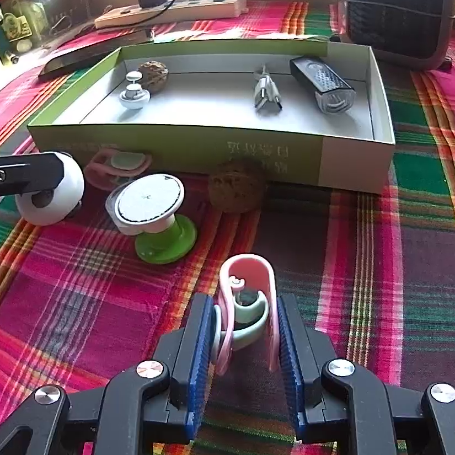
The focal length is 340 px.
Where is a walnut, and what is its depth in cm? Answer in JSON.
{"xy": [237, 192], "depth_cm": 16.7}
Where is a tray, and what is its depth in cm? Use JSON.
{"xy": [188, 149], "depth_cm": 18.7}
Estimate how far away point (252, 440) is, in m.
0.11
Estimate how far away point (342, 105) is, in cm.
22.8
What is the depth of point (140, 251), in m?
0.17
